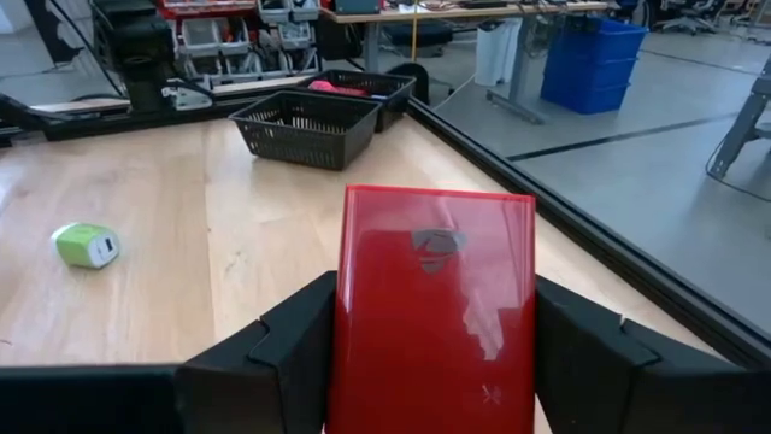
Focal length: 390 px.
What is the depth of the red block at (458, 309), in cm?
8.5
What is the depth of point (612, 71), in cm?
284.7
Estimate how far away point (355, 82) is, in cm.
61.7
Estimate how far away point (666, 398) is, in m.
0.05
